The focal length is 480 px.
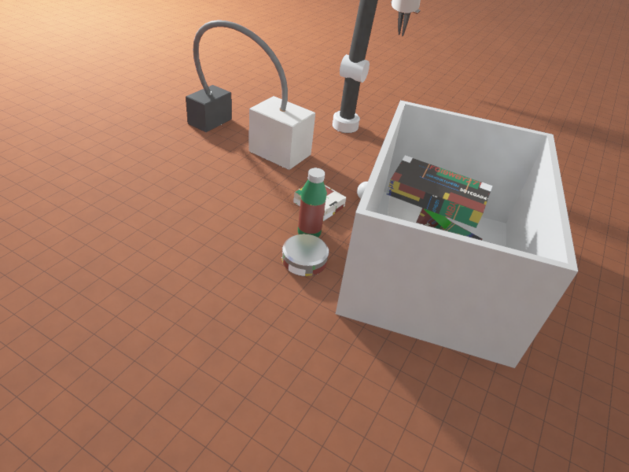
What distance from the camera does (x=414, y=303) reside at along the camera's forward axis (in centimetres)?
74.3

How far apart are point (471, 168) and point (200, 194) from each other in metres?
0.577

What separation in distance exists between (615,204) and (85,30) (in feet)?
5.683

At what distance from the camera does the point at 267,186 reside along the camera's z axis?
1.071 metres

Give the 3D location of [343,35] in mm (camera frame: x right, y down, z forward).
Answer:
(117, -795, 1897)

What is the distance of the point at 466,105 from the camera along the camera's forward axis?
1.511 meters

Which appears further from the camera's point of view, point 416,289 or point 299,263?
point 299,263

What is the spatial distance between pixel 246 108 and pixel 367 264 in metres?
0.791

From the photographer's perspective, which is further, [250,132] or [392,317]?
[250,132]

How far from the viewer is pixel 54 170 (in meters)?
1.037

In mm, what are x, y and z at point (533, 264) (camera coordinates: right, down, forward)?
(292, 38, 636)

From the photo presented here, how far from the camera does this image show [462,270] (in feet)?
2.219

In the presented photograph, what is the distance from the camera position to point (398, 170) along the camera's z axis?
840mm

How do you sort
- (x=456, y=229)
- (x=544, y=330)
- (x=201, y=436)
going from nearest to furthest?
(x=201, y=436), (x=544, y=330), (x=456, y=229)

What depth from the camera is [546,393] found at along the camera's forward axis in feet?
2.414

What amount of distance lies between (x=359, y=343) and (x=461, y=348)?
0.166 meters

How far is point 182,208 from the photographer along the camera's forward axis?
0.984 m
